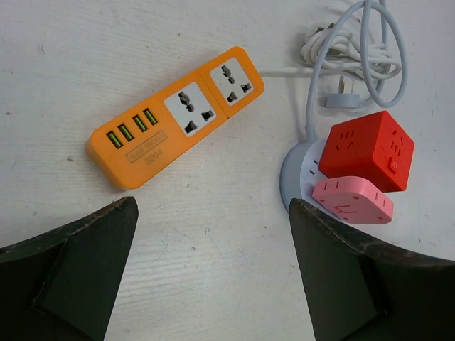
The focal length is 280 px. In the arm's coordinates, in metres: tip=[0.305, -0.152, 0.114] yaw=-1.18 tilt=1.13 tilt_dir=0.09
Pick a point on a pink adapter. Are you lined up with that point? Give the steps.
Pink adapter: at (351, 198)
Going straight down, the gripper lands at: (154, 208)
Gap right in the image ~ 0.153 m
Gap up in the image ~ 0.009 m
Image right, in the arm's axes = (cos(yaw), sin(yaw)) = (cos(-1.18), sin(-1.18)) = (0.381, -0.925)
Image up, in the arm's axes = (-sin(yaw), cos(yaw)) = (0.925, 0.381)
Move = gap right * image right + gap up * image up = 0.153 * (0.381, -0.925) + 0.009 * (0.925, 0.381) = (0.067, -0.138) m
Goal = tip + move = (0.305, -0.152) + (0.067, -0.138) = (0.372, -0.290) m
Distance to move = sqrt(0.067**2 + (-0.138)**2) = 0.153 m
Lined up (within 0.02 m)? 0.153 >= 0.02, so no
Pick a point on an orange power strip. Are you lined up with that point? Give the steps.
Orange power strip: at (144, 138)
Going straight down, the gripper lands at: (154, 208)
Gap right in the image ~ -0.020 m
Gap up in the image ~ 0.049 m
Image right, in the arm's axes = (cos(yaw), sin(yaw)) = (cos(-1.18), sin(-1.18)) = (0.381, -0.925)
Image up, in the arm's axes = (-sin(yaw), cos(yaw)) = (0.925, 0.381)
Move = gap right * image right + gap up * image up = -0.020 * (0.381, -0.925) + 0.049 * (0.925, 0.381) = (0.038, 0.037) m
Goal = tip + move = (0.305, -0.152) + (0.038, 0.037) = (0.343, -0.115) m
Distance to move = sqrt(0.038**2 + 0.037**2) = 0.053 m
Lined up (within 0.02 m)? 0.053 >= 0.02, so no
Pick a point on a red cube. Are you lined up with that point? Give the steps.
Red cube: at (368, 147)
Going straight down, the gripper lands at: (154, 208)
Gap right in the image ~ 0.165 m
Gap up in the image ~ 0.056 m
Image right, in the arm's axes = (cos(yaw), sin(yaw)) = (cos(-1.18), sin(-1.18)) = (0.381, -0.925)
Image up, in the arm's axes = (-sin(yaw), cos(yaw)) = (0.925, 0.381)
Move = gap right * image right + gap up * image up = 0.165 * (0.381, -0.925) + 0.056 * (0.925, 0.381) = (0.115, -0.131) m
Goal = tip + move = (0.305, -0.152) + (0.115, -0.131) = (0.420, -0.283) m
Distance to move = sqrt(0.115**2 + (-0.131)**2) = 0.174 m
Lined up (within 0.02 m)? 0.174 >= 0.02, so no
